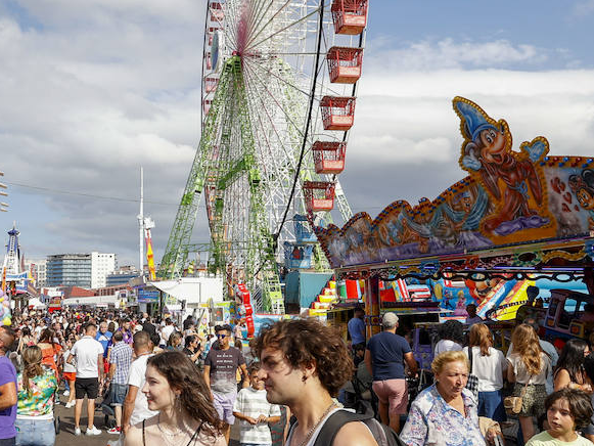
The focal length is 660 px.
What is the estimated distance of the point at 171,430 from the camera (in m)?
2.45

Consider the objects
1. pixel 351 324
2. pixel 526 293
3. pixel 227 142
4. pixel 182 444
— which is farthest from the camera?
pixel 227 142

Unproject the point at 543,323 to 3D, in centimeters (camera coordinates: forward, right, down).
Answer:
(1247, 422, 181)

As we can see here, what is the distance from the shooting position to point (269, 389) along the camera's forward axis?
1875 mm

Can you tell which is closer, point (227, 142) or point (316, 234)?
point (316, 234)

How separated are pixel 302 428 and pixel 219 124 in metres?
28.1

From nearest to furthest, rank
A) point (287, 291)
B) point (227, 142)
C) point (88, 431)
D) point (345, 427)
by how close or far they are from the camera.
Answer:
point (345, 427)
point (88, 431)
point (287, 291)
point (227, 142)

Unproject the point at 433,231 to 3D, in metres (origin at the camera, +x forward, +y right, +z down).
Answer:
(11.43, 2.17, 0.16)

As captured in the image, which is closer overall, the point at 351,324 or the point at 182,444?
the point at 182,444

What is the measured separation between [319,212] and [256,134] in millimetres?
6268

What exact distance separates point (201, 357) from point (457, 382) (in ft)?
30.9

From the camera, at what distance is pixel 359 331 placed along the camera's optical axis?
41.1ft

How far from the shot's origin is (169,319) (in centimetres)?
1533

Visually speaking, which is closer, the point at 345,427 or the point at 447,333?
the point at 345,427

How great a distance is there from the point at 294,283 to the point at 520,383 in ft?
57.9

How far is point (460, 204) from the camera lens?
10485mm

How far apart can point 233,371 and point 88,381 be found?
2744mm

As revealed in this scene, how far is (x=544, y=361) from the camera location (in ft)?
20.4

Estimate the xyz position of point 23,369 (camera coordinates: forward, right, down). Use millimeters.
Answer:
(4703, -2102, 1127)

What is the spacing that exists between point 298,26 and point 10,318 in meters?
13.5

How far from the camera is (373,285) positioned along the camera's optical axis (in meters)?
15.0

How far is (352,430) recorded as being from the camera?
1.69m

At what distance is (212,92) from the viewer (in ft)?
94.9
